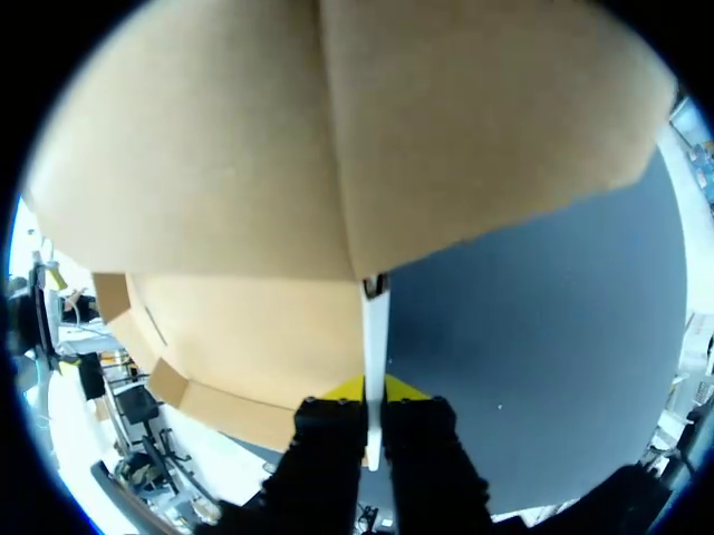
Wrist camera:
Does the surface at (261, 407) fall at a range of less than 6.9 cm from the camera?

no

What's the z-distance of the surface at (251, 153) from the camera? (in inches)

That's 3.4 in.

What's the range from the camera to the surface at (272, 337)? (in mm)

Close to 119 mm.

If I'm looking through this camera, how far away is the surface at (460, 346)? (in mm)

About 166 mm from the camera.

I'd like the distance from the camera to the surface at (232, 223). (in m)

Close to 0.099 m.

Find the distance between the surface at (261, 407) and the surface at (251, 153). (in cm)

~17.8 cm

